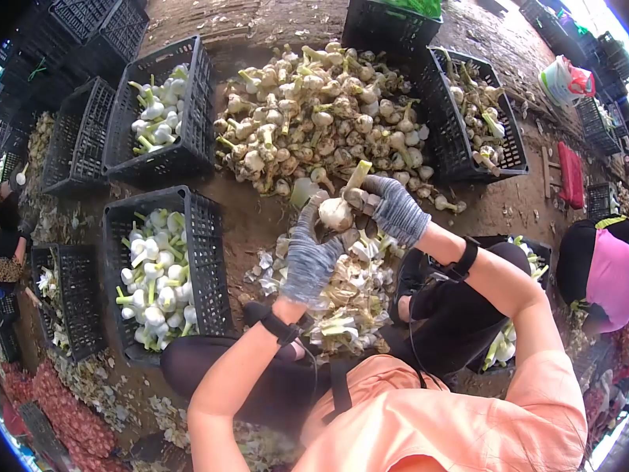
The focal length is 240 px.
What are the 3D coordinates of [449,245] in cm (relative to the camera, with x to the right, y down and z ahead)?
(17.4, 1.2, 27.6)

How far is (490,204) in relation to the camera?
0.800 meters

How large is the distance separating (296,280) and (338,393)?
0.268m

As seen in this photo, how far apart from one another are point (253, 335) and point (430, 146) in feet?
2.670

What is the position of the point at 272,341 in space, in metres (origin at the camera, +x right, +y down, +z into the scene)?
(-0.056, 0.138, 0.294)

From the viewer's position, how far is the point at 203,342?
12.52 inches

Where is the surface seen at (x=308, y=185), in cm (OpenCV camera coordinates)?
(-1.8, -14.0, 66.7)

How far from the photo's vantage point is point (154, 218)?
1.907ft

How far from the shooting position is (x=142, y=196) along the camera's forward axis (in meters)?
0.499

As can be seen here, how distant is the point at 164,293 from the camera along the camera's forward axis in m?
0.496

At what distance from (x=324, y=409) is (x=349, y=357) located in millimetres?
347

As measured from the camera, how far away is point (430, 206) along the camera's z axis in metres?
0.762

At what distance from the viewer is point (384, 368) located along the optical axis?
40.1 cm

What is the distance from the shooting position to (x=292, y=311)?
0.307m

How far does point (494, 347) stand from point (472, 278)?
469mm

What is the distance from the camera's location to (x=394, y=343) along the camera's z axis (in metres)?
0.510

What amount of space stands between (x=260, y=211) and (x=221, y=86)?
528 millimetres

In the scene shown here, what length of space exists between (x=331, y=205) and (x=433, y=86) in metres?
0.664
